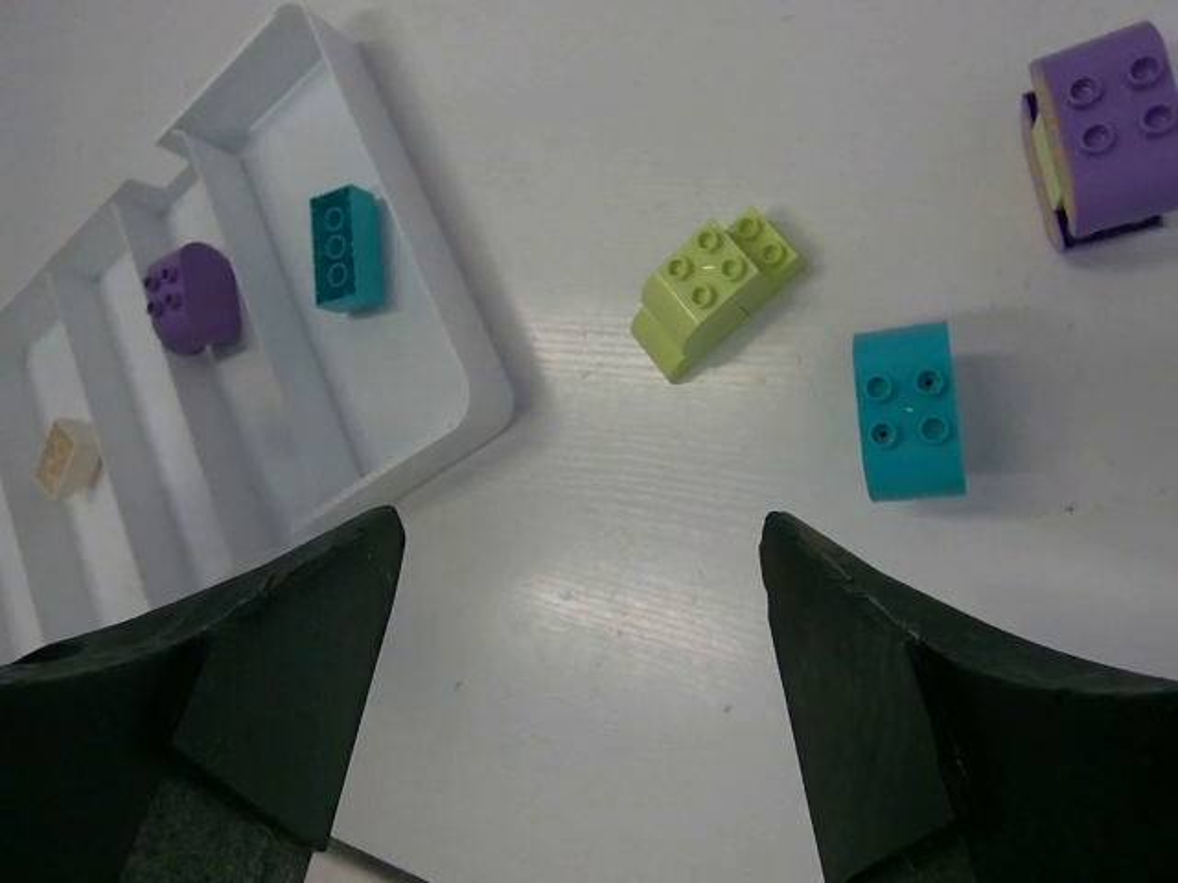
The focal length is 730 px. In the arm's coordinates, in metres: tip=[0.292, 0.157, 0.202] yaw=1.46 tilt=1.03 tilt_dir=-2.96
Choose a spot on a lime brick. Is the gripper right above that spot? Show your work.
Lime brick: pixel (715, 291)
Going straight down, the gripper lands at: (780, 512)
Gap right in the image ≈ -0.015 m
Gap up in the image ≈ 0.090 m
Image right, in the arm's axes = (cos(yaw), sin(yaw)) = (cos(1.46), sin(1.46)) = (0.111, 0.994)
Image up, in the arm's axes = (-sin(yaw), cos(yaw)) = (-0.994, 0.111)
Move = gap right · image right + gap up · image up = -0.015 · (0.111, 0.994) + 0.090 · (-0.994, 0.111) = (-0.091, -0.005) m
Goal = tip + move = (0.292, 0.157) + (-0.091, -0.005) = (0.201, 0.152) m
Distance to move = √((-0.091)² + (-0.005)²) = 0.091 m
Lined up (within 0.02 m)? 0.091 ≥ 0.02, so no
